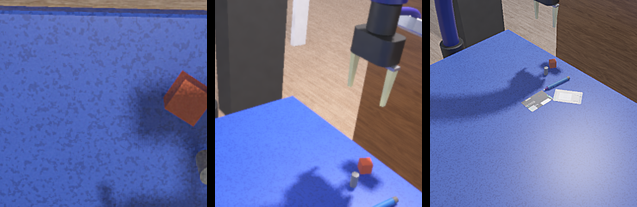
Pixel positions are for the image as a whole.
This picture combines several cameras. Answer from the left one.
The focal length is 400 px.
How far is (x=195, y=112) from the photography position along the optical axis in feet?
0.820

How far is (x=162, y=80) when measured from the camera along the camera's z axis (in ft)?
0.882

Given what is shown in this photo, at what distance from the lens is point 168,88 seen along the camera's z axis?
0.270 m

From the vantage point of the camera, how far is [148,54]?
0.264m

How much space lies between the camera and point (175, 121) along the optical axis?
27.7 cm

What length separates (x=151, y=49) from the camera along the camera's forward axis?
10.36 inches

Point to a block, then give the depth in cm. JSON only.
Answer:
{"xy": [187, 99], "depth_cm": 24.8}
